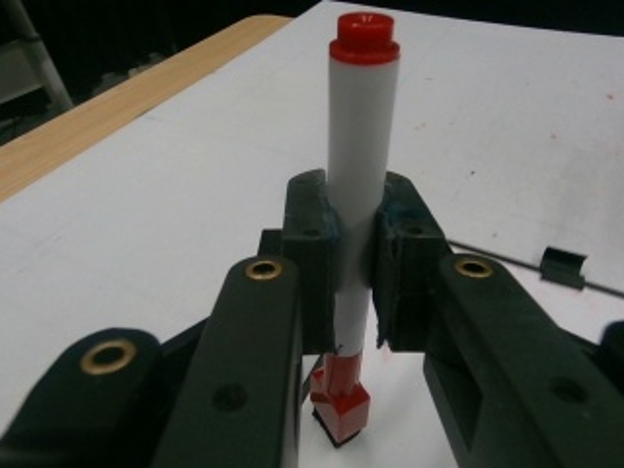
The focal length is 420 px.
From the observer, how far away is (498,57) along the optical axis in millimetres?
347

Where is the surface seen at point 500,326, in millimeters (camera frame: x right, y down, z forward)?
(27, 13, 61)

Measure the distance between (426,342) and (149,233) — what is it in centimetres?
16.6

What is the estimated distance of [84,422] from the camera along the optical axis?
0.049 meters

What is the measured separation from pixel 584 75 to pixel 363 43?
32.8 cm

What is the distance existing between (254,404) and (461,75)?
33.5cm

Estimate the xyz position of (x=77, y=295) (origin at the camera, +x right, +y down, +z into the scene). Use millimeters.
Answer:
(-102, 27, 187)

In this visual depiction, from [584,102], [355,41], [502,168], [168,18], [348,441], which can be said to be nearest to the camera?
[355,41]

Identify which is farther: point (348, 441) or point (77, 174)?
point (77, 174)

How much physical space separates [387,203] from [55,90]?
5.374 ft

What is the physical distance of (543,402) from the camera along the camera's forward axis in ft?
0.157

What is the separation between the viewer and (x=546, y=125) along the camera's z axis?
0.267 metres

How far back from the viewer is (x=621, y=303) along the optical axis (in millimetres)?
164

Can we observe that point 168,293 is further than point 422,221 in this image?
Yes

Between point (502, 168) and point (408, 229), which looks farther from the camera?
point (502, 168)

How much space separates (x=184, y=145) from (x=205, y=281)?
0.120 meters

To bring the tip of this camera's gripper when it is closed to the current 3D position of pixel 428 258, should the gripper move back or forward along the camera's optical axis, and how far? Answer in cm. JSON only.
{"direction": "back", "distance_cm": 2.6}

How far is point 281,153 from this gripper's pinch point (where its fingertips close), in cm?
16.1

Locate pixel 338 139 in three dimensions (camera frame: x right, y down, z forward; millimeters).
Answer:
(5, -19, 83)

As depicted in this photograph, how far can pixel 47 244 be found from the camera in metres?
0.211

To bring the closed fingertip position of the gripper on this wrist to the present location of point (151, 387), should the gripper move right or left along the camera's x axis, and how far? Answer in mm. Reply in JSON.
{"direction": "left", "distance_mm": 30}

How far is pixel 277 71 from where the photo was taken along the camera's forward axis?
348 mm

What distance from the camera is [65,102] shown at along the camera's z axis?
1439 mm

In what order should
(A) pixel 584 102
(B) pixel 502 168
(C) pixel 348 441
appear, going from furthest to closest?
(A) pixel 584 102, (B) pixel 502 168, (C) pixel 348 441

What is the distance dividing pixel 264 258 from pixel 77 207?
19.3 cm

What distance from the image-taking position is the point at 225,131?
28.3 cm

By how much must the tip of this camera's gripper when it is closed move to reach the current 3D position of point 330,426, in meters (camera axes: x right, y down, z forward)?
(-0.003, 0.057, 0.009)
